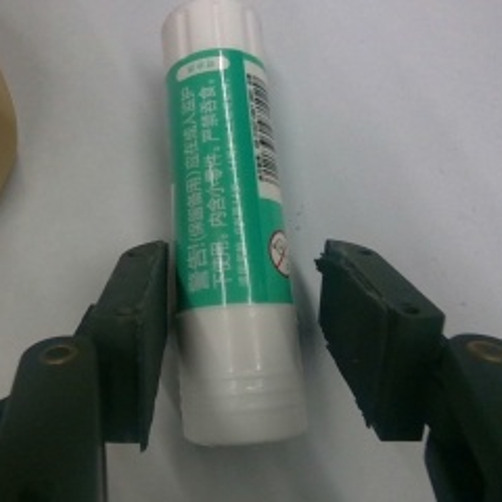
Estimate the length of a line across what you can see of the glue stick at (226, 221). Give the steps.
True span ≈ 2.2 cm
Endpoints: (177, 226), (281, 217)
Span in the image = √((281 - 177)² + (226 - 217)²) = 104 px
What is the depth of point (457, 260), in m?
0.117
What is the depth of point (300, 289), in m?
0.113
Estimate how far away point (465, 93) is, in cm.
12.8
